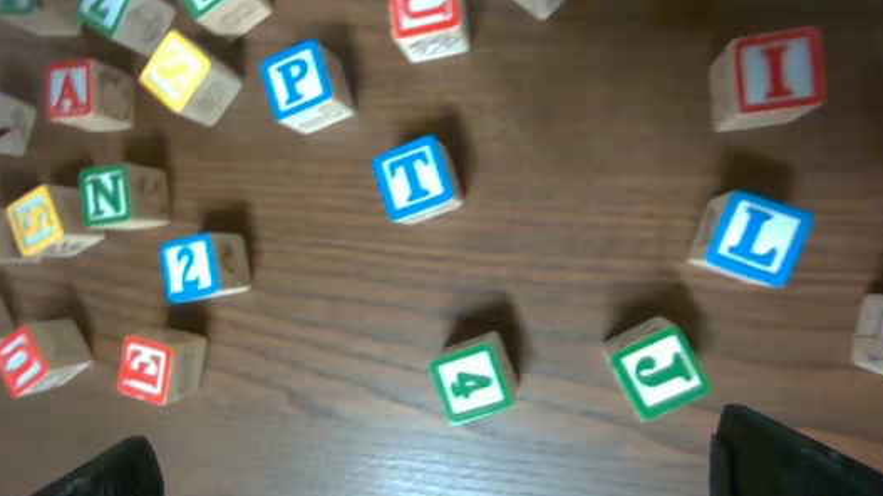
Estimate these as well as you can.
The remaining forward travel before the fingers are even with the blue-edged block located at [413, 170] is 16.3 cm.
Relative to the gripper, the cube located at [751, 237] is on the right.
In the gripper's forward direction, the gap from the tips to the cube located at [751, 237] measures 12.3 cm.
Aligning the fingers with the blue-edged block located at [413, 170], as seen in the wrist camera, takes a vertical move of 1.2 cm up.
